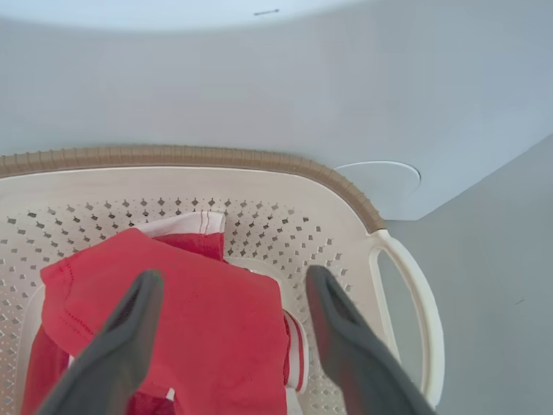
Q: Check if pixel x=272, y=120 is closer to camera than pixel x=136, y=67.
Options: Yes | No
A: No
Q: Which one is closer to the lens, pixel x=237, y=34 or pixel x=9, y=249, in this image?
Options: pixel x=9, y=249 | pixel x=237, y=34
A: pixel x=237, y=34
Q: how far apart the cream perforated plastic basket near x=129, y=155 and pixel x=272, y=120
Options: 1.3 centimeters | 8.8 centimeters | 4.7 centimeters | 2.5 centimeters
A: 8.8 centimeters
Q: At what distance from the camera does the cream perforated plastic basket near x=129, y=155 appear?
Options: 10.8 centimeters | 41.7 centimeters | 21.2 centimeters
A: 21.2 centimeters
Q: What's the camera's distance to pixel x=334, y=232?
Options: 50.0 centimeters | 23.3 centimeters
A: 23.3 centimeters
